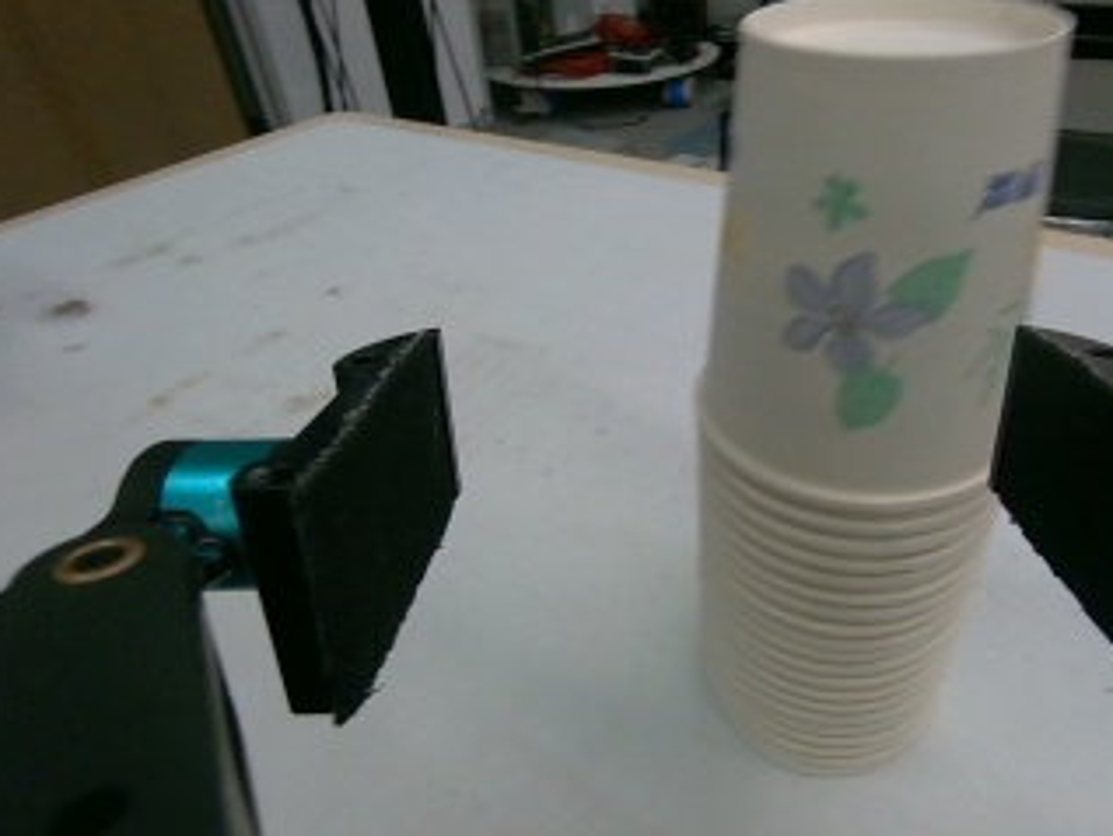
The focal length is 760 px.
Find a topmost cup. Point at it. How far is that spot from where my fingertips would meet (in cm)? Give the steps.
Where the fingertips would meet: pixel (725, 459), depth ≈ 11.2 cm
Topmost cup: pixel (897, 89), depth ≈ 11.0 cm
Forward = object depth - fingertip depth = 11.0 - 11.2 = -0.2 cm
Right of the fingertips ≈ 2.5 cm
Down from the fingertips ≈ -5.4 cm
Distance = sqrt(forward^2 + right^2 + down^2) = sqrt((-0.2)^2 + 2.5^2 + (-5.4)^2) = 6.0 cm
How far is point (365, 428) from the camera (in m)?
0.08
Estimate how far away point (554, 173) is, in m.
0.60
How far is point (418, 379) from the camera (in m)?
0.10
